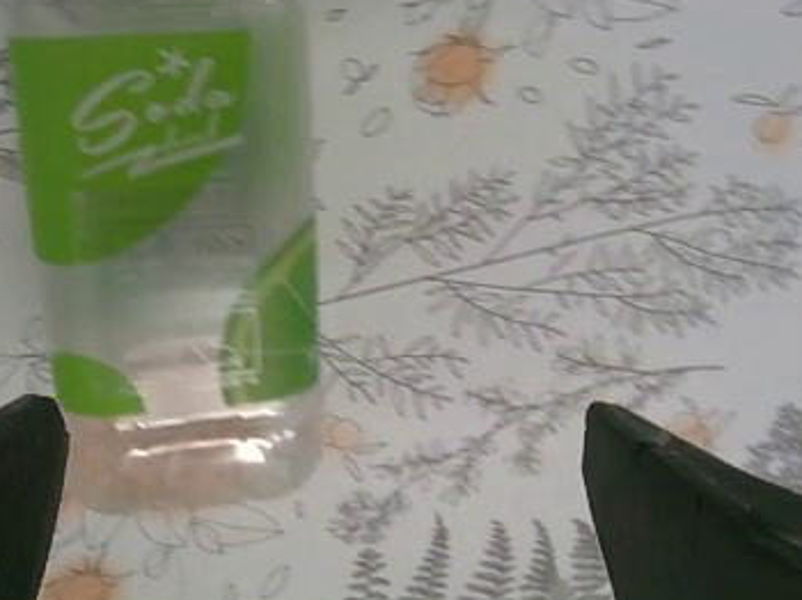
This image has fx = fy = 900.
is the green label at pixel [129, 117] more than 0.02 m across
Yes.
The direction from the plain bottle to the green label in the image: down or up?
Up.
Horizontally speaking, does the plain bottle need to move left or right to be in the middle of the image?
Right.
